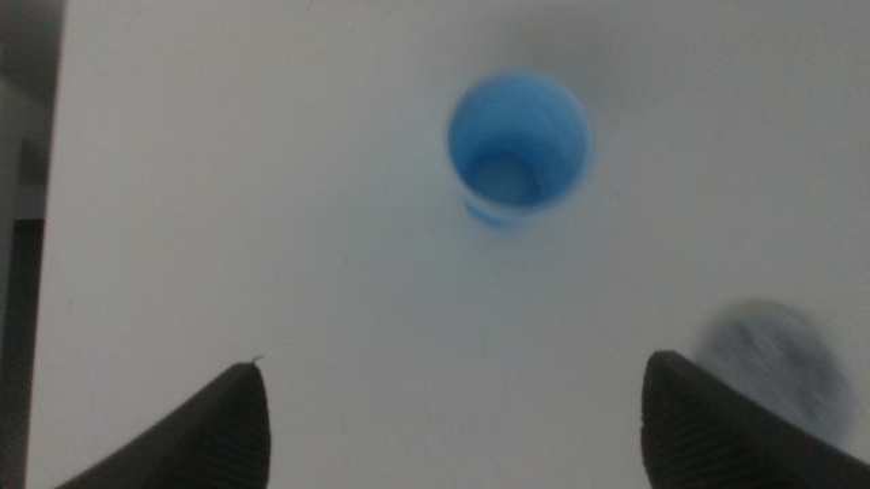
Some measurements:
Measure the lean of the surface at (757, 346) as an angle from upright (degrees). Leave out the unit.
89
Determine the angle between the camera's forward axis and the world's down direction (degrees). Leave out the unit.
12
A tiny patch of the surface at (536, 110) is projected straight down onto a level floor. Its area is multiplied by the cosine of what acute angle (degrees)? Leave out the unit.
79
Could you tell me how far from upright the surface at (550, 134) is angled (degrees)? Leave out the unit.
8
